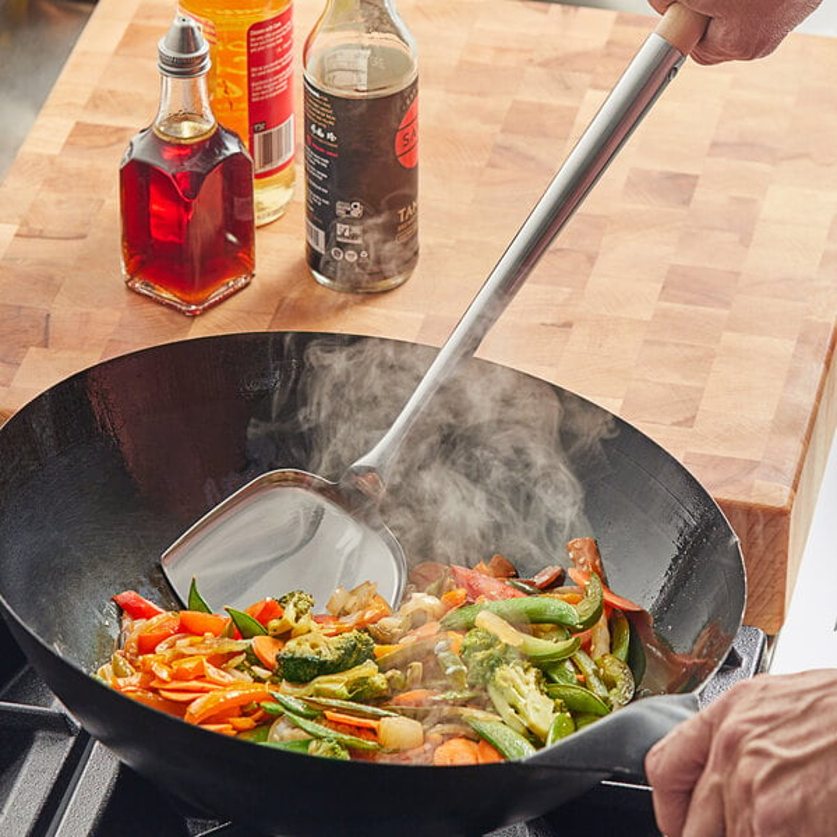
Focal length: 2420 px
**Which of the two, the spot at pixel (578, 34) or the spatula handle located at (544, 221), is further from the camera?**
The spot at pixel (578, 34).

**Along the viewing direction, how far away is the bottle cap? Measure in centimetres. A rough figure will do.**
About 125 centimetres.

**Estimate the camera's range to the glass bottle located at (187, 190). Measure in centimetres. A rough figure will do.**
About 129 centimetres.

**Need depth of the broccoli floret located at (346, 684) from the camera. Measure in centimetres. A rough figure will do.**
About 108 centimetres.

